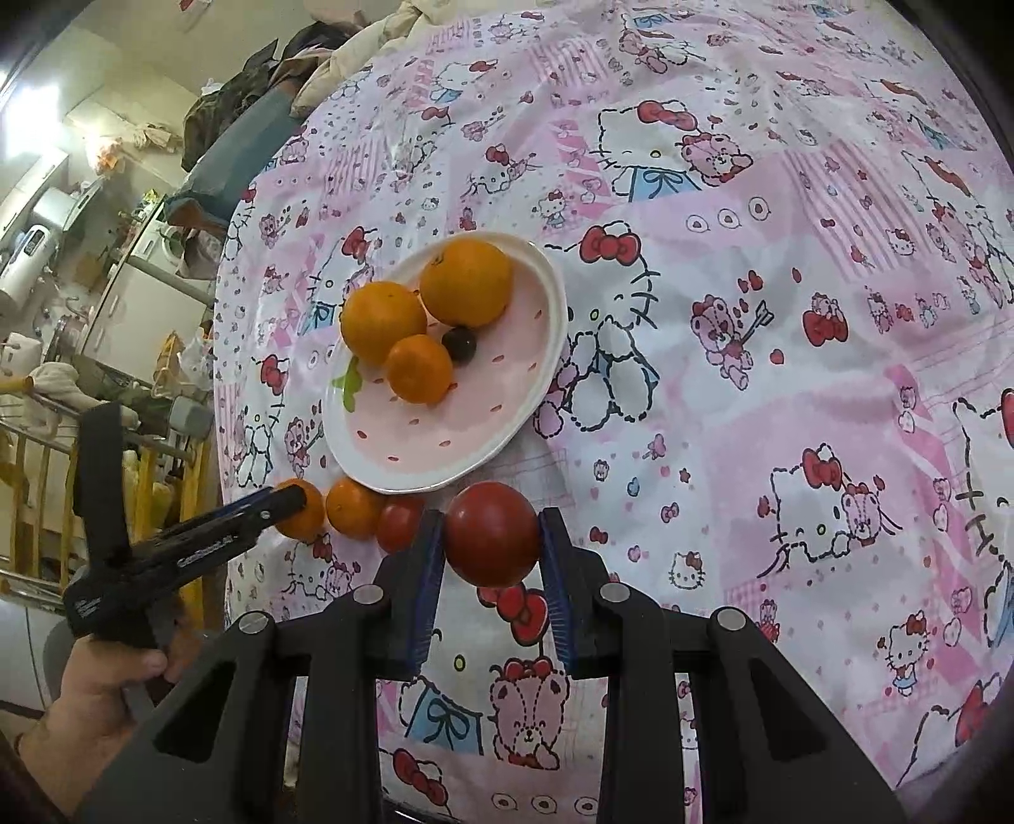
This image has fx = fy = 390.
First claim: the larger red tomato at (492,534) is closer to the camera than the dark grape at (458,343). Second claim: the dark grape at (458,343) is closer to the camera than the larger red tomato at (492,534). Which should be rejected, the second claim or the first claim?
the second claim

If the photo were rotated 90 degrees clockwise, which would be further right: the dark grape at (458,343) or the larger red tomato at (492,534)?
the dark grape

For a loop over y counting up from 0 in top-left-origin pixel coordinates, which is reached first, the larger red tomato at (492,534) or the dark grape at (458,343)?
the dark grape

